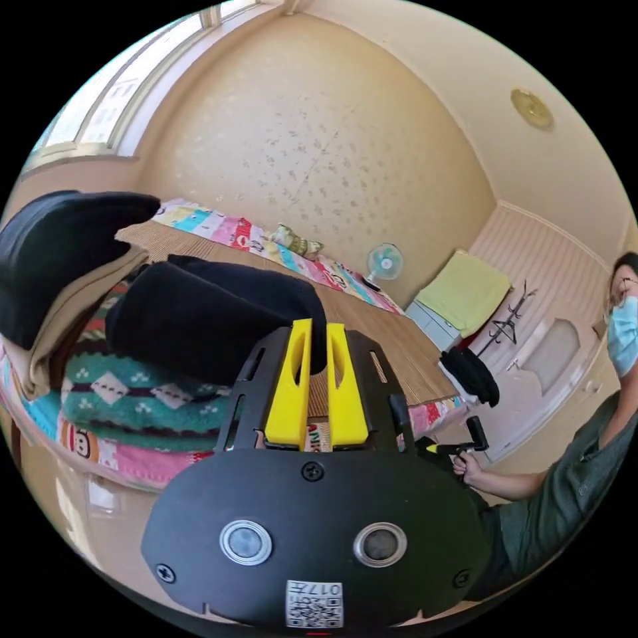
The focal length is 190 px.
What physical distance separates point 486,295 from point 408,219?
1.546 m

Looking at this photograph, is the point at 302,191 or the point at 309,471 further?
the point at 302,191

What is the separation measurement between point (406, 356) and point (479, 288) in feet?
7.065

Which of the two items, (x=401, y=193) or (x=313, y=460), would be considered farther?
(x=401, y=193)

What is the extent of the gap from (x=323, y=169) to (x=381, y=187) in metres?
0.685

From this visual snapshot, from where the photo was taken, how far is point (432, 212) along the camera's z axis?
1.996 m

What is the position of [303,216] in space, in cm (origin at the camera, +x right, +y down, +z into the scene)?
(-20.3, -111.5, 176.4)

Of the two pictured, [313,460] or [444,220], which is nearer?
[313,460]

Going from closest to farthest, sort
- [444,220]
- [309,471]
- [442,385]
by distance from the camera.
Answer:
[309,471] → [442,385] → [444,220]

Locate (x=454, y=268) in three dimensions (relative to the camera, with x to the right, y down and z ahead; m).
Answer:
(2.086, -0.895, 2.477)

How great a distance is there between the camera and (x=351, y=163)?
148.5cm

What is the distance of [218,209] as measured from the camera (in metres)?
1.485

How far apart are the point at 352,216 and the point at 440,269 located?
1.807 meters

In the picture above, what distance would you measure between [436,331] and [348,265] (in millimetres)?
1585

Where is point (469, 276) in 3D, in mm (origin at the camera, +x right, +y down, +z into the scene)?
(2208, -723, 2281)

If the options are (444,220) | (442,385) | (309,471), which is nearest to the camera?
(309,471)

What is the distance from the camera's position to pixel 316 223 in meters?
1.839

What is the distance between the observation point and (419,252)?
92.83 inches

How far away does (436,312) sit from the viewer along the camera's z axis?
8.306 feet

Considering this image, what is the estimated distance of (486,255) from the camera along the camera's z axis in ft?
7.610

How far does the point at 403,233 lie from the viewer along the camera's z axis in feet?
6.996

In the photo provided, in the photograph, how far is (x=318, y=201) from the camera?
169.6 centimetres

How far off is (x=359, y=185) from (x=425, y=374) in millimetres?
1903
